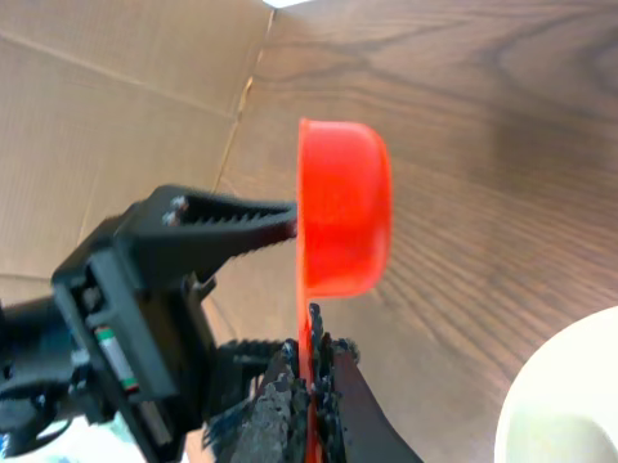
Operator: What's the distance from my viewpoint to the surface at [531, 354]? Use a full sentence.
Robot: The camera sees the surface at [531, 354] at a depth of 302 mm.
Operator: Is the surface at [502, 335] nearer to the camera than the surface at [271, 36], or the other way round? Use a full sentence.
Robot: Looking at the surface at [271, 36] and the surface at [502, 335], what sits nearer the lens is the surface at [502, 335].
Operator: From where this photo was taken, how far away is the surface at [504, 353]? Use a full sentence.
Robot: The camera depth at the surface at [504, 353] is 318 mm.
Operator: How far away from the viewer does the surface at [178, 85] sit? Use a full sentence.
Robot: Relative to the camera, the surface at [178, 85] sits at a depth of 733 mm.
Operator: Checking: how far is the surface at [466, 302] from my camera right now? Use a full sentence.
Robot: From the lens, the surface at [466, 302] is about 351 mm away.
